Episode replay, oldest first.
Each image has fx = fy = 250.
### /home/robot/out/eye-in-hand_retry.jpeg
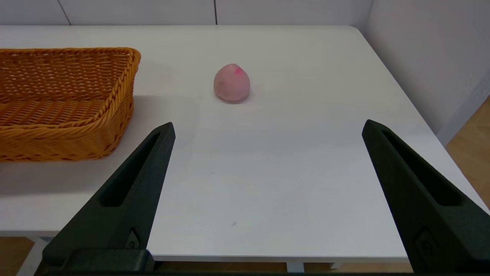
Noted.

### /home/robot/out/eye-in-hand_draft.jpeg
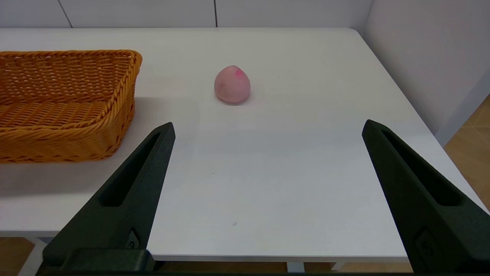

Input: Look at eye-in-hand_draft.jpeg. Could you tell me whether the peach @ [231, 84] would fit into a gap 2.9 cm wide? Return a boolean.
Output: false
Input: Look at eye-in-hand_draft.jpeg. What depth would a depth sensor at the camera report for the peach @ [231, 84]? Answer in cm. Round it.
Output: 39 cm from the camera.
